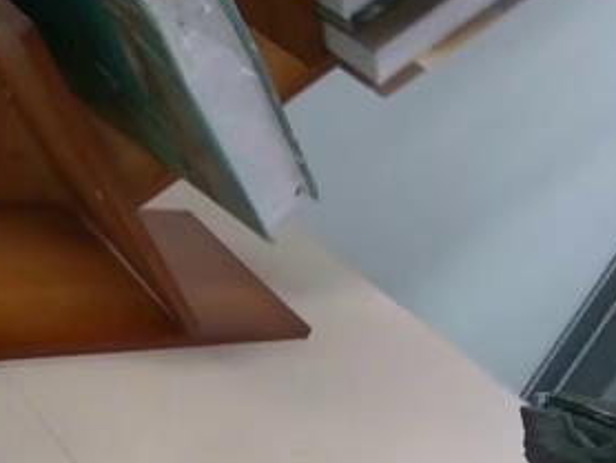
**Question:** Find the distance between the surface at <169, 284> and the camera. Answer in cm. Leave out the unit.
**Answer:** 49.3

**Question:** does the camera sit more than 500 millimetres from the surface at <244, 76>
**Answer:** No.

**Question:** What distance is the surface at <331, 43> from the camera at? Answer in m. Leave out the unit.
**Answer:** 0.476

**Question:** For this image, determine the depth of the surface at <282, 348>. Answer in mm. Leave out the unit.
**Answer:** 559

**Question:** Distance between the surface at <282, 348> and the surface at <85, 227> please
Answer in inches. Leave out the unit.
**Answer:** 6.0

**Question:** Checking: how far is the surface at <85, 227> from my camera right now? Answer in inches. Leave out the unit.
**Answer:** 22.3

